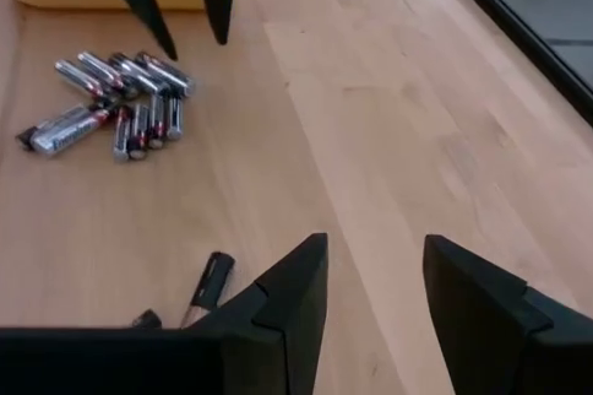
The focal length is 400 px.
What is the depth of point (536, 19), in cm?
259.2
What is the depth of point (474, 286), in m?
0.07
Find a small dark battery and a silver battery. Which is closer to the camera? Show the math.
Small dark battery: at (157, 131), depth ≈ 26.0 cm
Silver battery: at (159, 69), depth ≈ 28.9 cm
Comparison: 26.0 < 28.9
Closer to the camera: small dark battery
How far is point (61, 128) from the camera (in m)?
0.24
